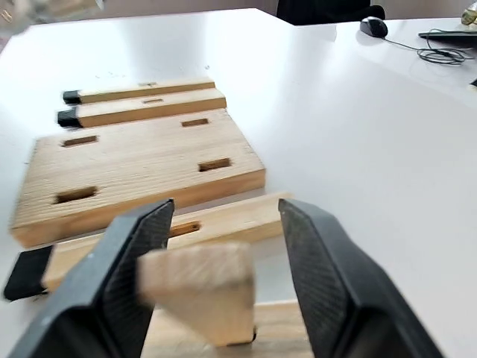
[request] Can you tell me if the mouse is narrow enough for a gripper that opens to 3 centimetres?
[reply] No
[request] Using the mouse as the anchor, which vertical direction in the image is the board at (88, 175)? Answer up or down.
[reply] Down
[request] Benchmarked against the board at (88, 175), is the mouse farther or closer from the viewer's standpoint?
[reply] Farther
[request] The board at (88, 175) doesn't move. Which way, right or left, does the mouse need to travel in the image to reach it?
[reply] Left
